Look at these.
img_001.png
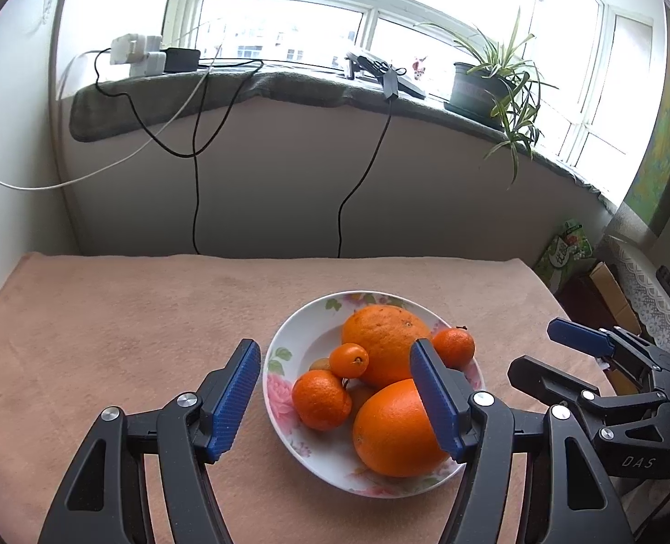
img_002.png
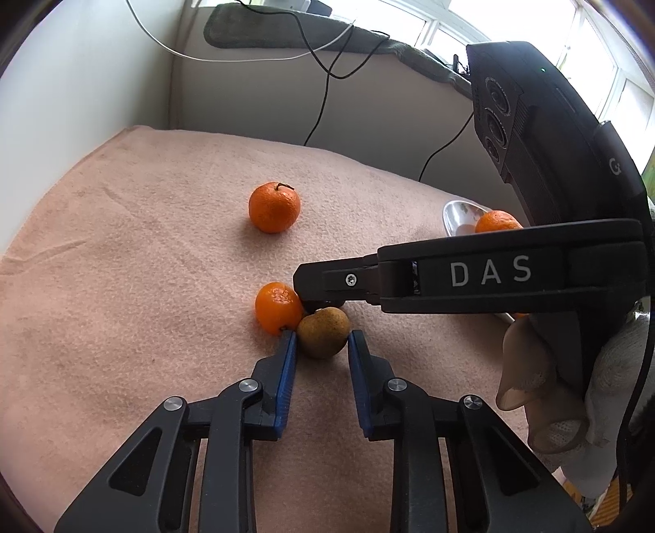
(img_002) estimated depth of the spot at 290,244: 0.17m.
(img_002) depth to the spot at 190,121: 0.35m.
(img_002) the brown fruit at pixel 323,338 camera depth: 0.12m.
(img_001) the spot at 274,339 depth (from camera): 0.20m.
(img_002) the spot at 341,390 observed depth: 0.12m.
